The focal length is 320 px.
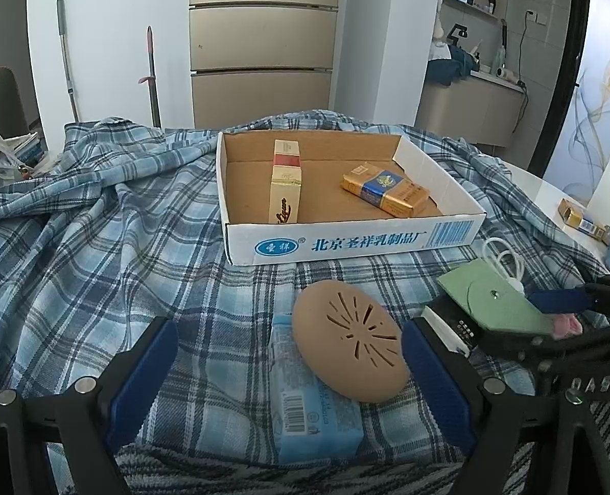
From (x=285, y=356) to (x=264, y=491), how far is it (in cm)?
7.4

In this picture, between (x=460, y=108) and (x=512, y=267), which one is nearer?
(x=512, y=267)

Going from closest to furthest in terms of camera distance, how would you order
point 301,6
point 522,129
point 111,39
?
point 301,6 < point 111,39 < point 522,129

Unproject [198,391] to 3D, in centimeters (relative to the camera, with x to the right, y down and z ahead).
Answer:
(-5.5, 7.6, 14.5)

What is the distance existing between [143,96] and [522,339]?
171.1cm

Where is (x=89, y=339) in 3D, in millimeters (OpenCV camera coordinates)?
(-143, 63, 168)

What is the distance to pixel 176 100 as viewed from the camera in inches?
54.60

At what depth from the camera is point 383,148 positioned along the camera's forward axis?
0.397 metres

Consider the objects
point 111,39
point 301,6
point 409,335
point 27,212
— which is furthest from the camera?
point 111,39

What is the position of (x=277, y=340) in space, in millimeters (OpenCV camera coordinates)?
(-16, 54, 176)

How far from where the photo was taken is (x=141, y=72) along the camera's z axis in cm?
122.4

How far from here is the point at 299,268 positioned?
0.244 m

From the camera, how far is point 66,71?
1045 millimetres

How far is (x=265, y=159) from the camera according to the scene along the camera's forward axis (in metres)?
0.367

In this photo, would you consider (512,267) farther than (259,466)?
Yes

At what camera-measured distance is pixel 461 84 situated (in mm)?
1236

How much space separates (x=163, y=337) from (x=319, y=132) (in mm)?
326

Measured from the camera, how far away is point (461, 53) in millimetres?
1144

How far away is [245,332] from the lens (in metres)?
0.194

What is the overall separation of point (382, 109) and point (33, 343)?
1446mm

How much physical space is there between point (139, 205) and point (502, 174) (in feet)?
1.428

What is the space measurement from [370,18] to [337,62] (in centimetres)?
39.7

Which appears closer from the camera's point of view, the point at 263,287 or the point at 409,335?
the point at 409,335
